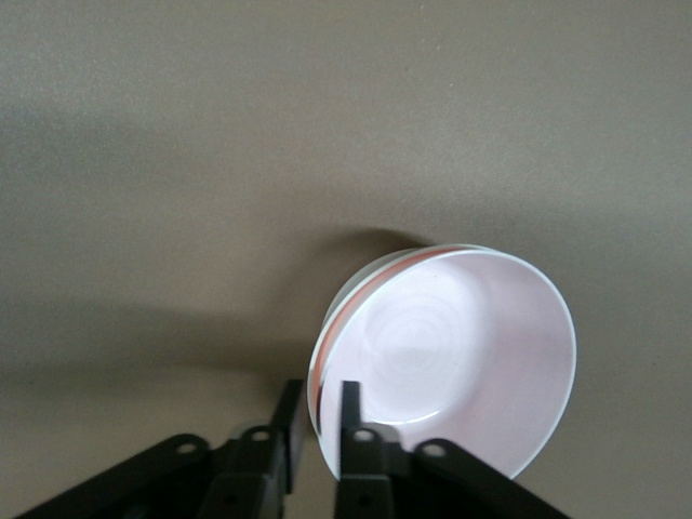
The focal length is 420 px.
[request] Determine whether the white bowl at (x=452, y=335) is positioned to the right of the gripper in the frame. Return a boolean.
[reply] True
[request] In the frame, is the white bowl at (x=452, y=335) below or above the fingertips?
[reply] Above.
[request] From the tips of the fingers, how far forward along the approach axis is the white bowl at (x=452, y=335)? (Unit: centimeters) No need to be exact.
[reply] 3 cm.
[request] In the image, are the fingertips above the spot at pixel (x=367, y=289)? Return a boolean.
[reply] False.
